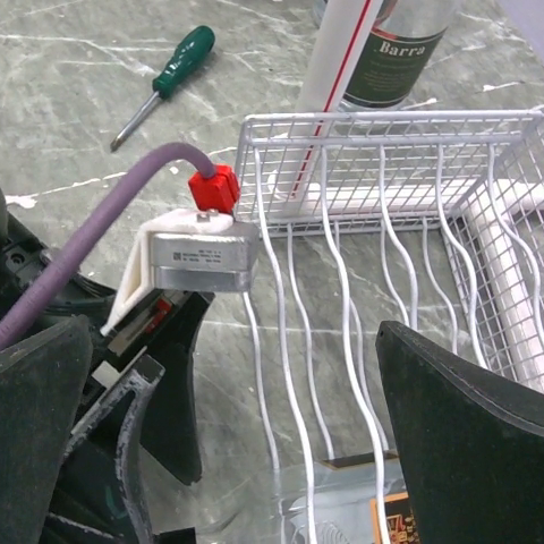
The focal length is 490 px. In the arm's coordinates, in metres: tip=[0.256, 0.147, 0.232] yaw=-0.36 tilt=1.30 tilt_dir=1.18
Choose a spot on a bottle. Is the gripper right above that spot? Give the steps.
Bottle: pixel (396, 28)
Spot straight below the gripper: (202, 425)
Offset right in the image ≈ 0.132 m
Offset up in the image ≈ 0.284 m
Image right, in the arm's axes = (cos(yaw), sin(yaw)) = (cos(-0.36), sin(-0.36)) = (0.936, -0.352)
Image up, in the arm's axes = (-sin(yaw), cos(yaw)) = (0.352, 0.936)
Move = offset right × image right + offset up × image up = 0.132 × (0.936, -0.352) + 0.284 × (0.352, 0.936) = (0.224, 0.219) m
Target = tip + move = (0.256, 0.147) + (0.224, 0.219) = (0.480, 0.366) m
Distance to move = √(0.224² + 0.219²) = 0.313 m
Lined up (within 0.02 m)? 0.313 ≥ 0.02, so no
